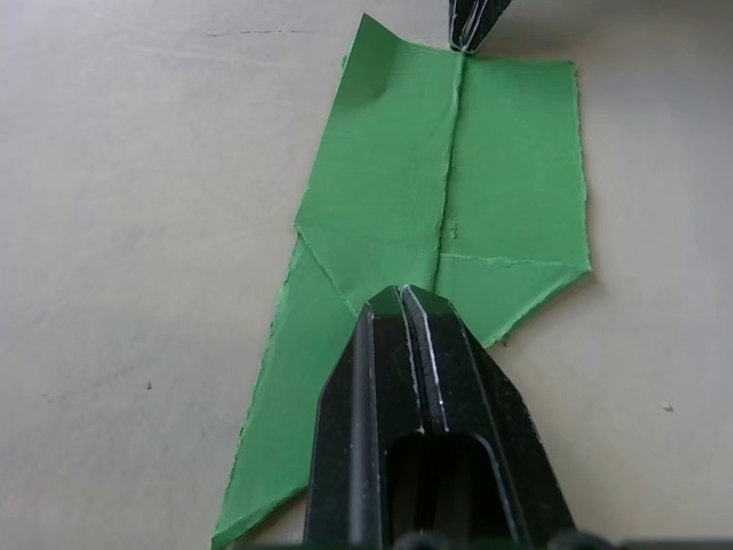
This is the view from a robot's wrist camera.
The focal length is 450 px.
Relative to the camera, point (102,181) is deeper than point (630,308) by 2 cm.
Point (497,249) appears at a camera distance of 11 cm.
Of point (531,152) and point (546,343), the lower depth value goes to point (546,343).
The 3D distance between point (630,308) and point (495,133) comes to 6 cm.
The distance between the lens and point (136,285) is 11 cm.
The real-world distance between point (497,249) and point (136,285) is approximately 9 cm.
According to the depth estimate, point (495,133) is 13 cm from the camera.
